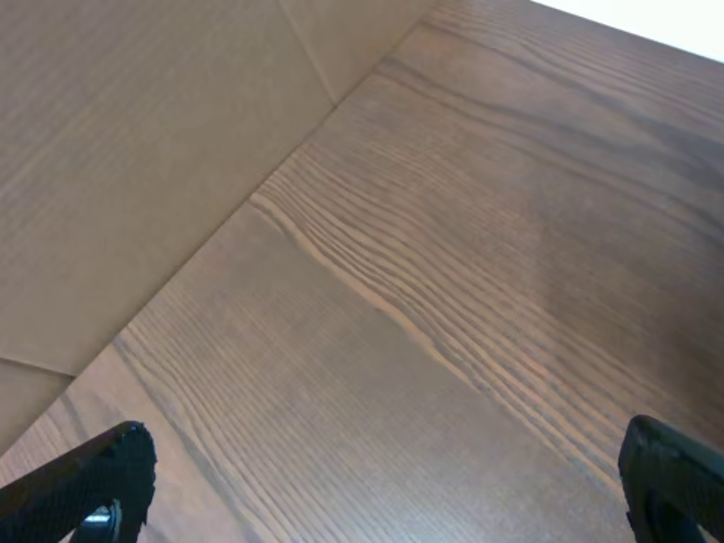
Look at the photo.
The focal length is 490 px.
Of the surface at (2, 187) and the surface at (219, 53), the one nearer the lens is the surface at (2, 187).
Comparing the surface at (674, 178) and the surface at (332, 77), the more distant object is the surface at (332, 77).
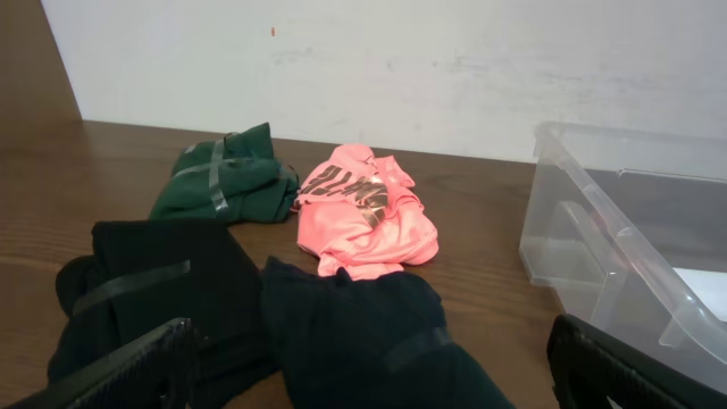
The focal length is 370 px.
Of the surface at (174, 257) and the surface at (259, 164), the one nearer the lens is the surface at (174, 257).
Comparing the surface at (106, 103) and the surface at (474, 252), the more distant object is the surface at (106, 103).
